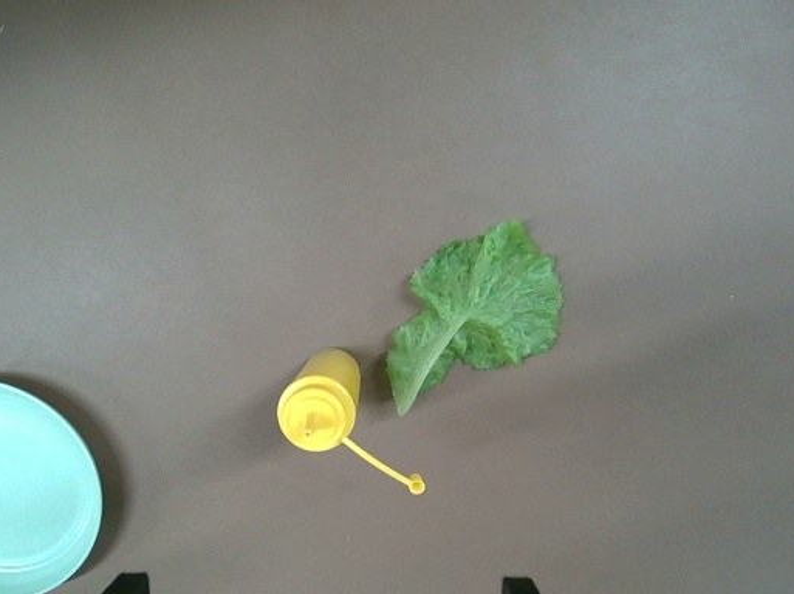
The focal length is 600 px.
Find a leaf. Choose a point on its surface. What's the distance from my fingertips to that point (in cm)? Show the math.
Where the fingertips would meet: pixel (331, 591), depth ≈ 16.4 cm
Leaf: pixel (492, 290), depth ≈ 47.0 cm
Ahead = object depth - fingertip depth = 47.0 - 16.4 = 30.6 cm
Right of the fingertips ≈ 10.7 cm
Down from the fingertips ≈ -12.5 cm
Total distance = √(ahead² + right² + down²) = √(30.6² + 10.7² + (-12.5)²) = 34.7 cm
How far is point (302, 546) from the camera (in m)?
0.531
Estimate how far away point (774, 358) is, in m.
0.498
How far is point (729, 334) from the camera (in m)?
0.494
